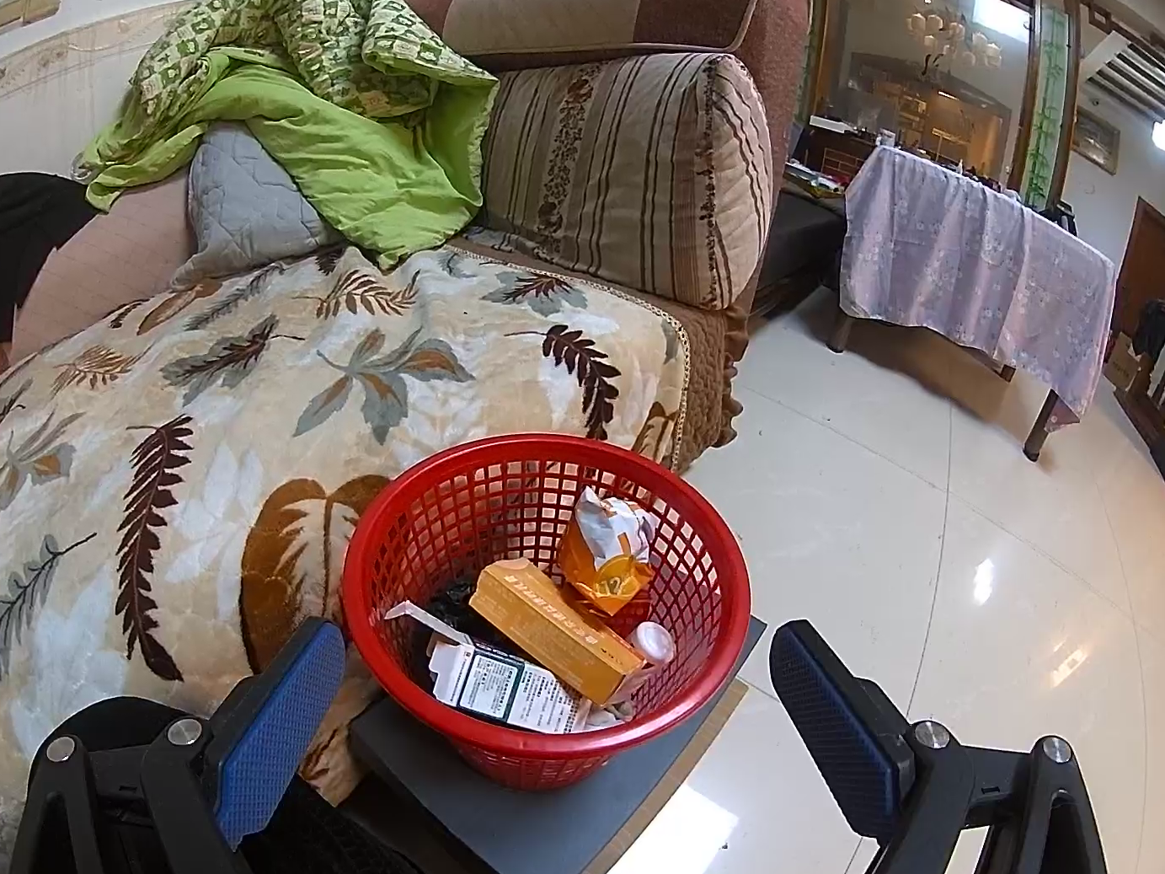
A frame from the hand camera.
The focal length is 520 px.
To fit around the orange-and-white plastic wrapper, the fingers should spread 0.06 m.
